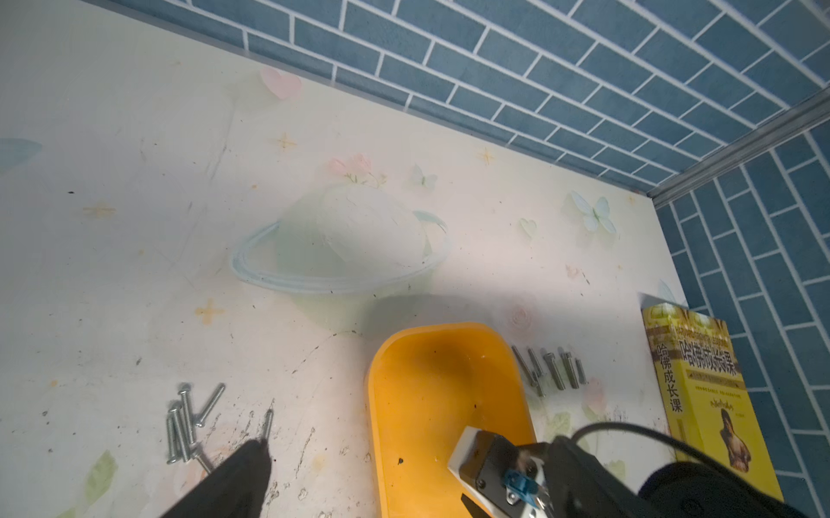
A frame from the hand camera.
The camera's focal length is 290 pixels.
Please say distance from gripper finger tip until the thin silver-grey metal screw at <220, 387>. Tell me briefly.

About 24.2 cm straight-line.

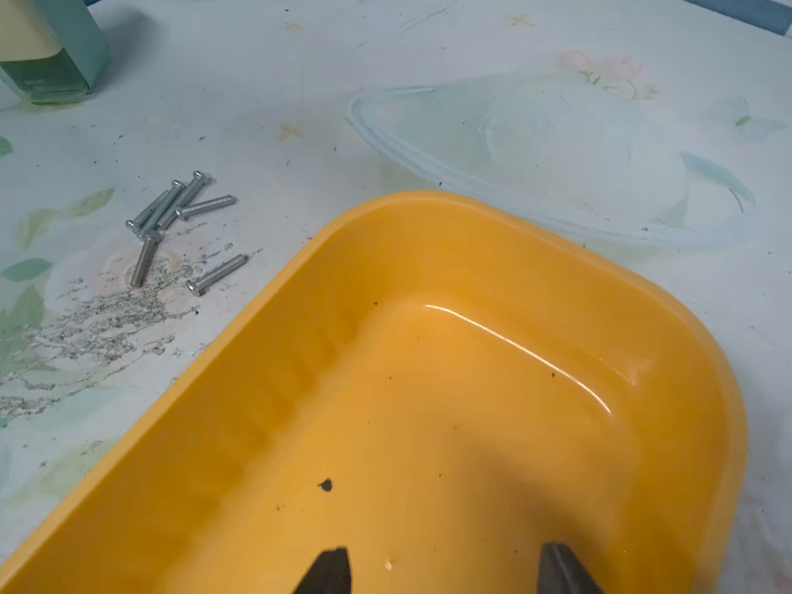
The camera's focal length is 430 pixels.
Please say distance from gripper finger tip until the screw at <198, 286>. Tell me briefly.

About 21.1 cm straight-line.

